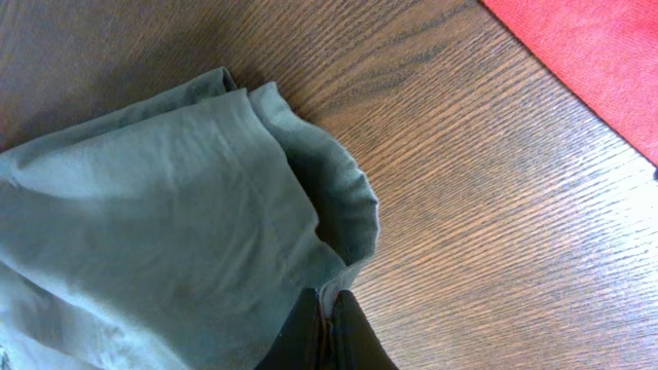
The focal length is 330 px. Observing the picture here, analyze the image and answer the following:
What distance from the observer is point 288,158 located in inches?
6.14

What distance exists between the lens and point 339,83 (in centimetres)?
15.2

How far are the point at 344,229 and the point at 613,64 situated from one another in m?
0.122

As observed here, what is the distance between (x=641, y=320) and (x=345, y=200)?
0.136 meters

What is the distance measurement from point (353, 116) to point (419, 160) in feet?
0.120

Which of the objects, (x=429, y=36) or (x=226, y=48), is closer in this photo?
(x=429, y=36)

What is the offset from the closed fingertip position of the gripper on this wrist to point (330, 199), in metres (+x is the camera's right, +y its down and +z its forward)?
(0.002, -0.027, 0.067)

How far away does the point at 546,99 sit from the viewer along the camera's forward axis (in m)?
0.127

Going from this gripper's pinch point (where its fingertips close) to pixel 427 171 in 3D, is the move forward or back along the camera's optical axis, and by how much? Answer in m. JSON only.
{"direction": "forward", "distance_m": 0.057}

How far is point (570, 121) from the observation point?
0.127 m

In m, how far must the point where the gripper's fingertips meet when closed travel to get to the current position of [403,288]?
0.094

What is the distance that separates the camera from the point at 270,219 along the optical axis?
161mm

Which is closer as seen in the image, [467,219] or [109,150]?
[467,219]

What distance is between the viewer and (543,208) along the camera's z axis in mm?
140

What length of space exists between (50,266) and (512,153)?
27.6 cm

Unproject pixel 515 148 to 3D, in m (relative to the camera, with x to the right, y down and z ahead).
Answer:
(0.078, -0.014, 0.136)

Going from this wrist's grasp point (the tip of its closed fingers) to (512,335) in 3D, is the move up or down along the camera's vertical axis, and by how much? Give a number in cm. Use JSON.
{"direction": "down", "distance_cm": 4.1}

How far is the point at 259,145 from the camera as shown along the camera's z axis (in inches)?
5.99

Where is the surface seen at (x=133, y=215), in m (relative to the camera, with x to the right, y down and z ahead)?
(-0.111, 0.018, 0.190)

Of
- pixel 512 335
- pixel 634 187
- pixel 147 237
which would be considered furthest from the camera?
pixel 147 237

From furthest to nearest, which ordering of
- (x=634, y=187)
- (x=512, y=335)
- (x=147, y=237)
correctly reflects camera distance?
(x=147, y=237) → (x=512, y=335) → (x=634, y=187)

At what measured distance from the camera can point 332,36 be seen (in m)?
0.146

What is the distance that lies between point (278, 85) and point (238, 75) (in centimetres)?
2.3

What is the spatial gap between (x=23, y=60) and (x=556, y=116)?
1.010ft

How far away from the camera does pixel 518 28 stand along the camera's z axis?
4.76 inches

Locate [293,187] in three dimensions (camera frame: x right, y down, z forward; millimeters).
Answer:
(-15, 2, 155)

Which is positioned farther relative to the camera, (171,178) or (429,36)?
(171,178)
